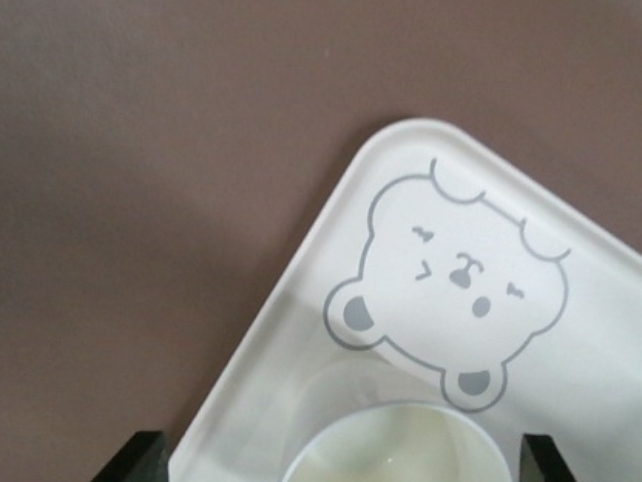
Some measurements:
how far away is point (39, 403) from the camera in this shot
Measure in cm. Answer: Around 25.2 cm.
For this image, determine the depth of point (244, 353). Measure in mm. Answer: Around 249 mm.
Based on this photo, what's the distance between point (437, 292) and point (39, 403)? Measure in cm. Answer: Around 17.0 cm.
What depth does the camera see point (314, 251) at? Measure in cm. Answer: Around 25.3 cm.
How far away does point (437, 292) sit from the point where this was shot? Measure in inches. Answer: Around 10.2 in.
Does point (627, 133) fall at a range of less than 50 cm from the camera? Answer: Yes.
